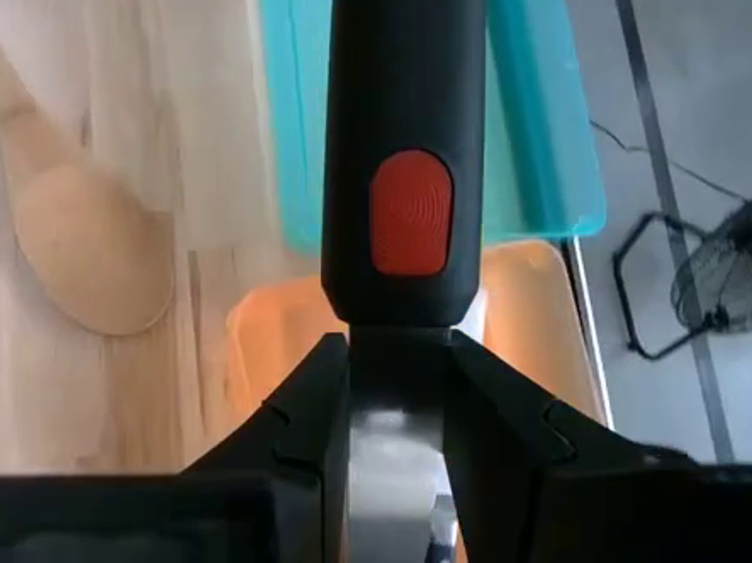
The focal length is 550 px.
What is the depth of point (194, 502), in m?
0.035
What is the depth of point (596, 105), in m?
1.644
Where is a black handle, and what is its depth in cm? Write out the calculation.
Location: (408, 26)
Edges: (327, 136), (482, 140)
Apparent size = sqrt((482 - 327)**2 + (140 - 136)**2) = 155 px
Actual size ~ 2.5 cm
Distance from the camera = focal length * actual size / apparent size = 550 * 2.5 / 155 = 8.9 cm
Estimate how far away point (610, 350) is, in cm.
148.9
